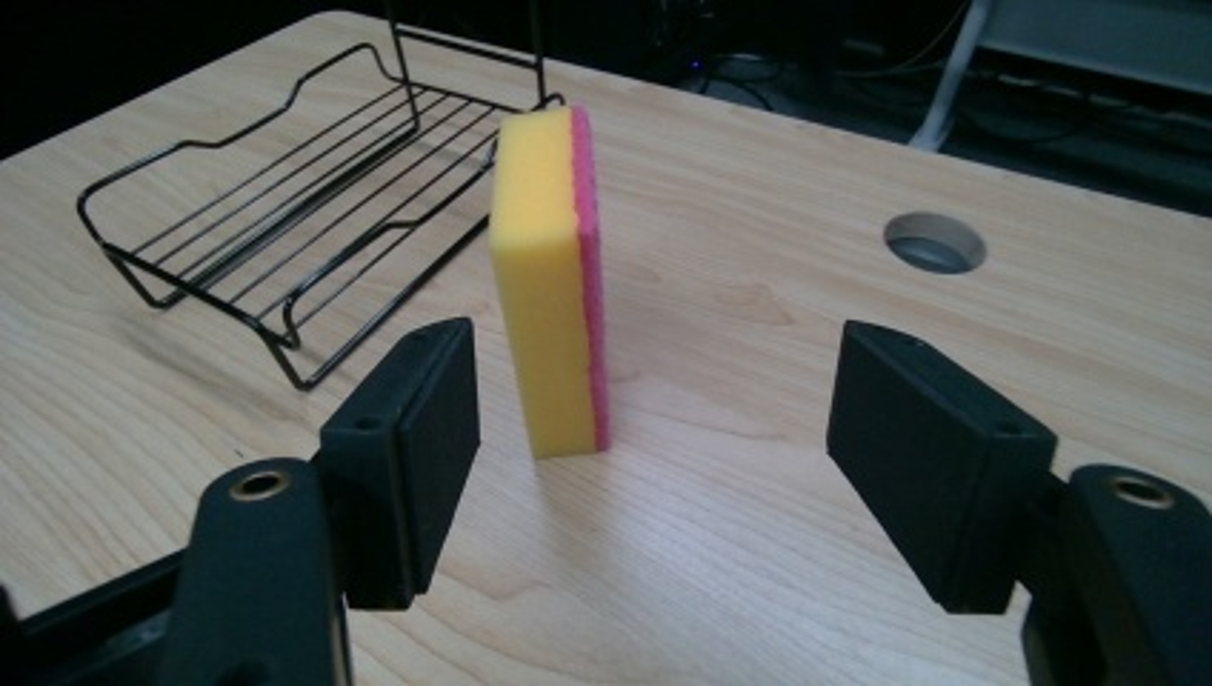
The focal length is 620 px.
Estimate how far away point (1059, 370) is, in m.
0.264
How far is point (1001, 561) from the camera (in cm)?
7.4
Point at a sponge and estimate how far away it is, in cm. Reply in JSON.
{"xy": [544, 244], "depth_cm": 16.4}
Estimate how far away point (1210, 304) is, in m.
0.285
